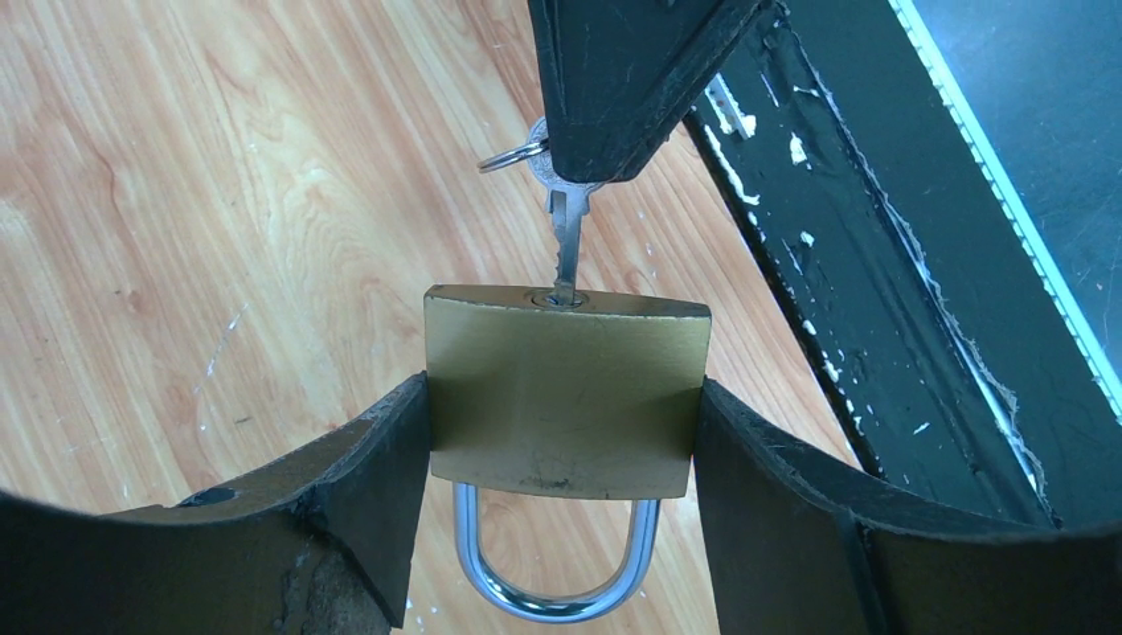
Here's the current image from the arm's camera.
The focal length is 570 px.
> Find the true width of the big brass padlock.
about 0.064 m
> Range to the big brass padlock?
about 0.131 m
